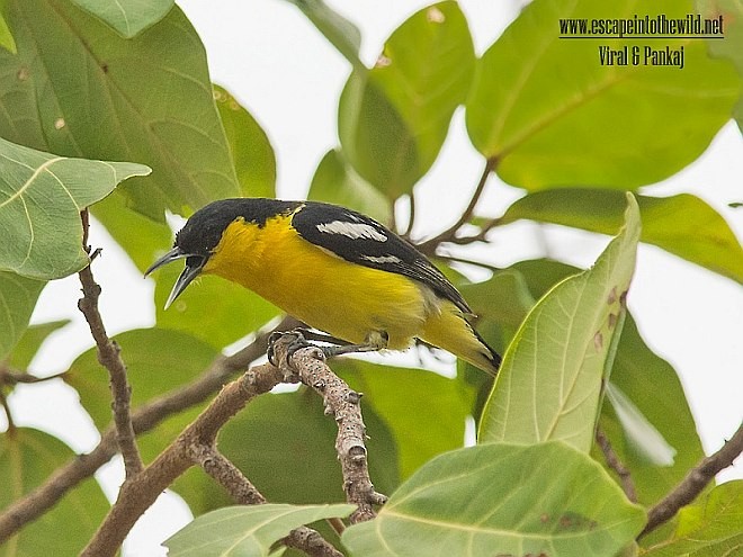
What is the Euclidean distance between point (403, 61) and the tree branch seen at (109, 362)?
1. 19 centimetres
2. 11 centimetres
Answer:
1. 19 centimetres
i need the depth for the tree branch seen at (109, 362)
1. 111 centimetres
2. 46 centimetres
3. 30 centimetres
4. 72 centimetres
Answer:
2. 46 centimetres
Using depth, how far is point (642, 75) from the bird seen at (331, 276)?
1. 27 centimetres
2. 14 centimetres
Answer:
2. 14 centimetres
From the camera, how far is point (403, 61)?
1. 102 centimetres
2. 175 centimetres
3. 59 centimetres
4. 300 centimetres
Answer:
3. 59 centimetres
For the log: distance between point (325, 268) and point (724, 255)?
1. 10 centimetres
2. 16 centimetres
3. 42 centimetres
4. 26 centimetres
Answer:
2. 16 centimetres
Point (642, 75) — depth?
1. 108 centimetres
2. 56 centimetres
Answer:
2. 56 centimetres
